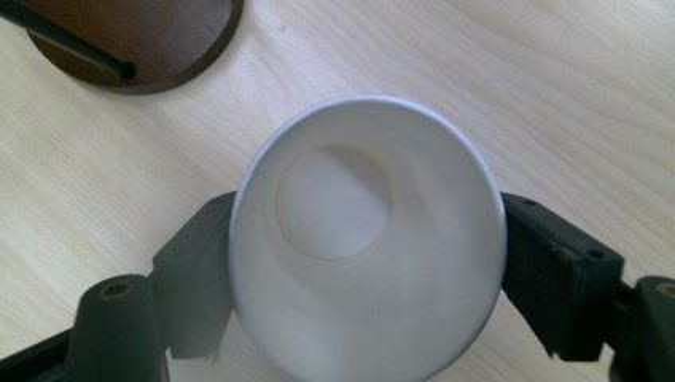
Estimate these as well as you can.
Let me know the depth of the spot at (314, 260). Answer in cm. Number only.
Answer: 15.0
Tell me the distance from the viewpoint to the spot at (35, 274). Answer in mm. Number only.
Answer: 168
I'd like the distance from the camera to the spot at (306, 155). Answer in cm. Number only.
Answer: 14.7
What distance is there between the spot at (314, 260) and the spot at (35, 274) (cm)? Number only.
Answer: 14.0
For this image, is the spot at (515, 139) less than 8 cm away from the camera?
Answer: No
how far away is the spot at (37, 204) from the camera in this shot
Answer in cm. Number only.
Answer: 17.0
